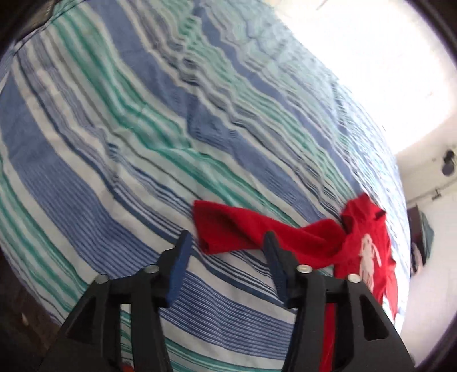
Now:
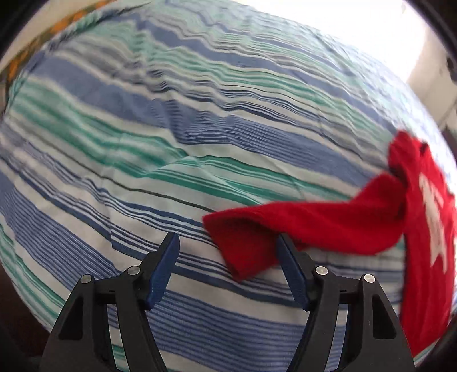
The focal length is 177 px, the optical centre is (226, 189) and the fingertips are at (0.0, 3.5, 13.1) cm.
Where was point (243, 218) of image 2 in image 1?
[222, 212]
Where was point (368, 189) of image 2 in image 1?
[315, 225]
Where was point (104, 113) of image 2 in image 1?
[135, 78]
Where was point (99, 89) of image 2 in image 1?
[138, 53]
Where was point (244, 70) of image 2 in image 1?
[259, 94]
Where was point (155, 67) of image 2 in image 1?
[191, 58]
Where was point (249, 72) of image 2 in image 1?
[262, 97]
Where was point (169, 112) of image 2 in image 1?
[189, 105]
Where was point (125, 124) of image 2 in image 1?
[150, 97]
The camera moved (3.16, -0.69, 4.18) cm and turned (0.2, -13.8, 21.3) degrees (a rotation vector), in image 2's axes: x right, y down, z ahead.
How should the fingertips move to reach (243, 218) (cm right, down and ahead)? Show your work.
Same point in image 1: (222, 212)
Lens distortion: small
Corrected for the turn = (222, 212) rotated by (-0.2, 13.8, -21.3) degrees = (273, 205)
Parallax in x = 273 - 243 = 30 px
Pixels from centre = 273 - 226 = 47 px
Depth = (focal length · move right - pixels from centre · move ahead) / parallax = (177 · 3.16 - 47 · 4.18) / 30 = (559.32 - 196.46) / 30 = 362.86 / 30 = 12.1 cm
Right of the camera = (x - centre x) · depth / focal length = (243 - 226) · 12.1 / 177 = 1.2 cm
Down from the camera = (y - centre y) · depth / focal length = (218 - 189) · 12.1 / 177 = 2.0 cm
Offset = (right, down, depth) - fingertips = (1.2, 2.0, 12.1) - (0.0, 3.5, 13.1) = (1.2, -1.5, -1.0) cm
Would closing now pinch that exact spot? maybe
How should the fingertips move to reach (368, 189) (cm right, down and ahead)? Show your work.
Same point in image 1: (315, 225)
Lens distortion: too large to triangulate
Depth by eye ≈ 15.6 cm
Right of the camera ≈ 16.5 cm
Down from the camera ≈ -0.1 cm
Offset = (right, down, depth) - fingertips = (16.5, -0.1, 15.6) - (0.0, 3.5, 13.1) = (16.5, -3.6, 2.5) cm
Would closing now pinch that exact spot? no
